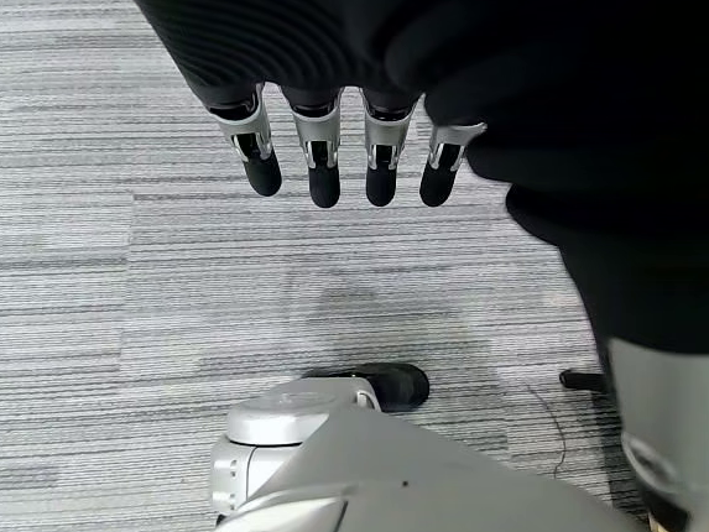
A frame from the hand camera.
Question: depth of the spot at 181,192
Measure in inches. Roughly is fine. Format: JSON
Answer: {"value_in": 23}

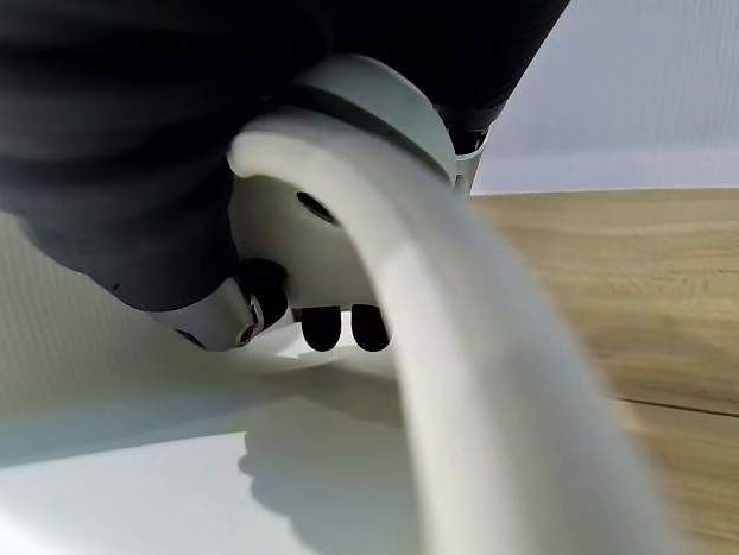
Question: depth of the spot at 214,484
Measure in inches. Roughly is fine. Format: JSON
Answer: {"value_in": 4}

